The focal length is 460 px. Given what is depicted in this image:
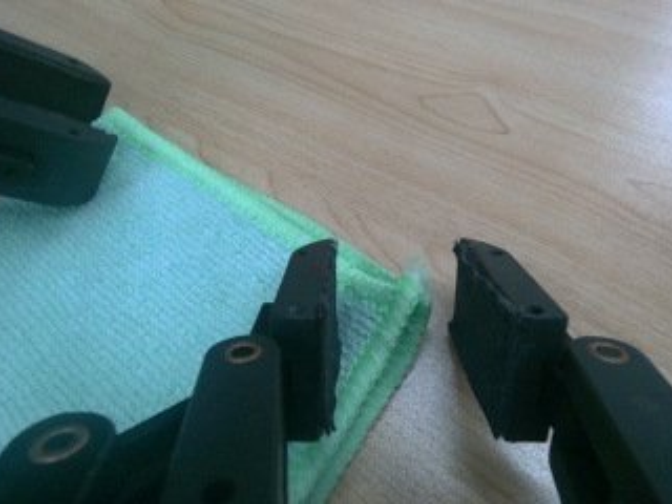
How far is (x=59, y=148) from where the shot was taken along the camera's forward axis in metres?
0.122

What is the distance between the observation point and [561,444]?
6.5 centimetres

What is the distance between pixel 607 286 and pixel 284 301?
0.085 metres

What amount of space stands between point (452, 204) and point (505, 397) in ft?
0.226

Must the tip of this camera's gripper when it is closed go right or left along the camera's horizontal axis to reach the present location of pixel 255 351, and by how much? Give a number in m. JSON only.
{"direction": "left", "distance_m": 0.026}

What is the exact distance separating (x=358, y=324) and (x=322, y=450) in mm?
26

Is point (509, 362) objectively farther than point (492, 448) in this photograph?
No

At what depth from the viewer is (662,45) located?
151mm

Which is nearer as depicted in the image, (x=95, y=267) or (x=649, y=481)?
(x=649, y=481)

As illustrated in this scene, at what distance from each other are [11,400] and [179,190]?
0.199 ft

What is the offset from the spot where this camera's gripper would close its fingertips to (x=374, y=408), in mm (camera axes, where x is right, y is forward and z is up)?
(-6, -9, -29)

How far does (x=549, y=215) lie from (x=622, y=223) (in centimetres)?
1.9

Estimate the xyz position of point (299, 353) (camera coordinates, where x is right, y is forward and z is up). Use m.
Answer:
(-0.006, 0.071, -0.016)

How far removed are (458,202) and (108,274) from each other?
9.2 cm

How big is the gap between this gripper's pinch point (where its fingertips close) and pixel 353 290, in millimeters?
18

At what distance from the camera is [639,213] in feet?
0.395

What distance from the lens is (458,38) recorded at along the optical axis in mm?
163

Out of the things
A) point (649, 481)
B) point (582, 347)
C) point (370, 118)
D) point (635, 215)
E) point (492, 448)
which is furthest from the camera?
point (370, 118)

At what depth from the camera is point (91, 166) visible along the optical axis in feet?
0.374

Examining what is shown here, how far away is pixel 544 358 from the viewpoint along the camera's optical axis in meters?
0.067

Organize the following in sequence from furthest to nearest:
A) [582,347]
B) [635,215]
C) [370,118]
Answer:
1. [370,118]
2. [635,215]
3. [582,347]

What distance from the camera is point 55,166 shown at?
0.119 m

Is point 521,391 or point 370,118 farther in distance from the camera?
point 370,118

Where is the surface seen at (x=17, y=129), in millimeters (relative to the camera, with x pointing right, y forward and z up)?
(-78, 115, 30)

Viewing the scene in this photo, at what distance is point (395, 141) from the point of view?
14.2 cm

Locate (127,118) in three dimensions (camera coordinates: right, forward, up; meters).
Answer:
(-0.070, 0.157, 0.045)

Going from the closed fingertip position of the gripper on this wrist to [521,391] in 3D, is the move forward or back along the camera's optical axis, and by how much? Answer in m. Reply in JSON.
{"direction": "back", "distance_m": 0.042}
